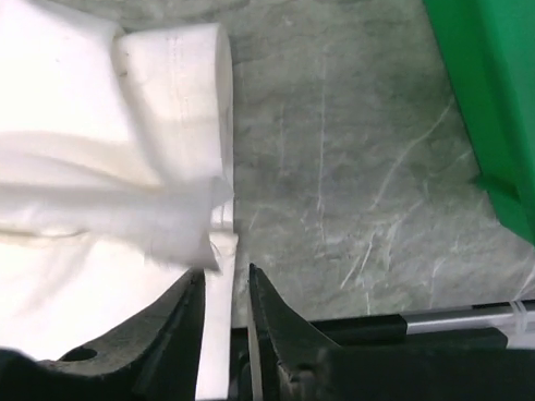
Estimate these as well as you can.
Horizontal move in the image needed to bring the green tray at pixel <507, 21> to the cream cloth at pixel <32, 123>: left.
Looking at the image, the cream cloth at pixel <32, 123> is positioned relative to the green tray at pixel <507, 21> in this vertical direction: down.
